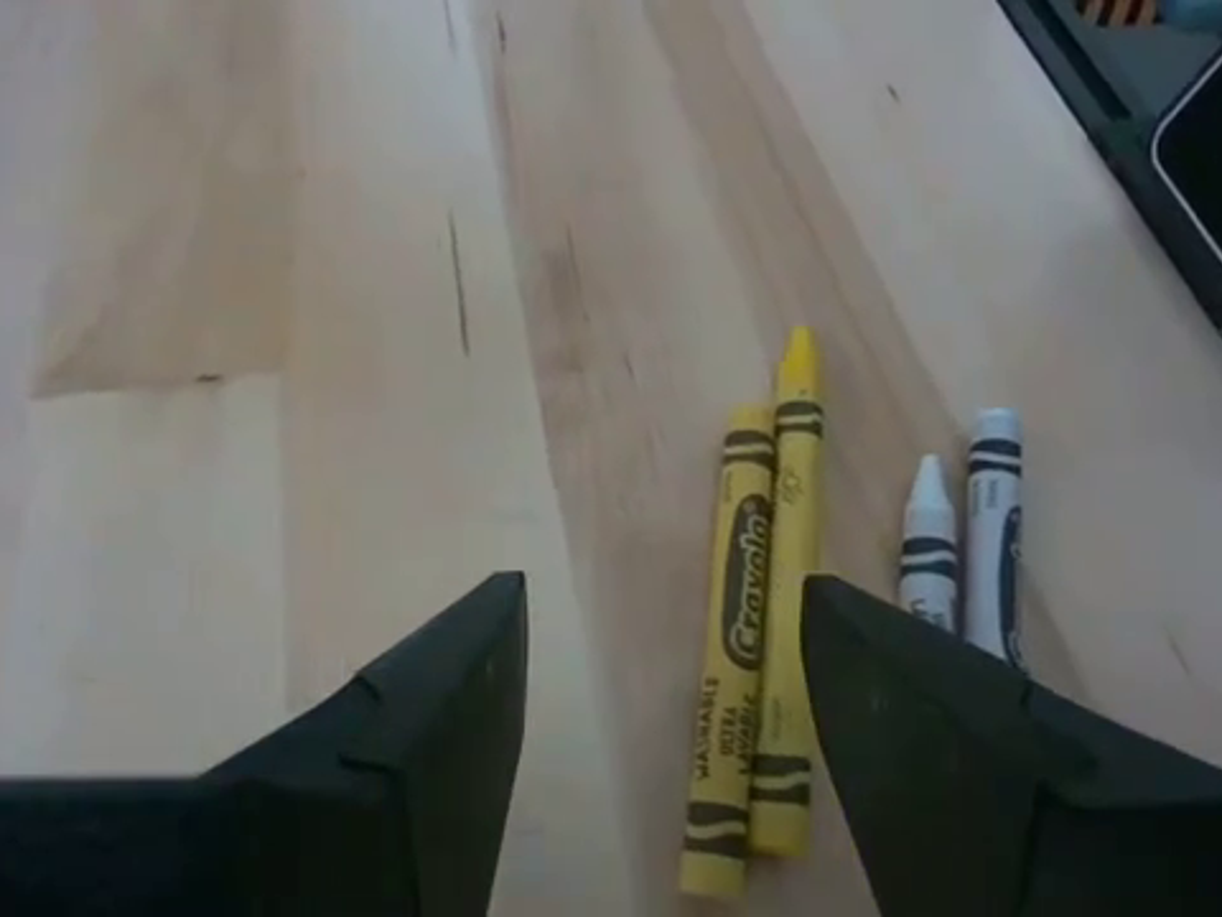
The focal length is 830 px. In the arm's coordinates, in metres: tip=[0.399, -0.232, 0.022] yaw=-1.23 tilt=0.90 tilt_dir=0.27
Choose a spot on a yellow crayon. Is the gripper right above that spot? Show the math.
Yellow crayon: at (780, 767)
Going straight down, the gripper lands at: (646, 660)
Error right in the image ≈ 0.017 m
Error up in the image ≈ -0.017 m
Image right, in the arm's axes = (cos(yaw), sin(yaw)) = (cos(-1.23), sin(-1.23)) = (0.334, -0.942)
Image up, in the arm's axes = (-sin(yaw), cos(yaw)) = (0.942, 0.334)
Move = error right × image right + error up × image up = 0.017 × (0.334, -0.942) + (-0.017) × (0.942, 0.334) = (-0.010, -0.022) m
Goal = tip + move = (0.399, -0.232) + (-0.010, -0.022) = (0.389, -0.254) m
Distance to move = √((-0.010)² + (-0.022)²) = 0.024 m
Lined up (within 0.02 m)? 0.024 ≥ 0.02, so no
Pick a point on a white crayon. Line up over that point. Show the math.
White crayon: at (927, 561)
Going straight down, the gripper lands at: (646, 660)
Error right in the image ≈ 0.044 m
Error up in the image ≈ 0.014 m
Image right, in the arm's axes = (cos(yaw), sin(yaw)) = (cos(-1.23), sin(-1.23)) = (0.334, -0.942)
Image up, in the arm's axes = (-sin(yaw), cos(yaw)) = (0.942, 0.334)
Move = error right × image right + error up × image up = 0.044 × (0.334, -0.942) + 0.014 × (0.942, 0.334) = (0.028, -0.037) m
Goal = tip + move = (0.399, -0.232) + (0.028, -0.037) = (0.427, -0.269) m
Distance to move = √(0.028² + (-0.037)²) = 0.046 m
Already lined up (within 0.02 m)? 0.046 ≥ 0.02, so no
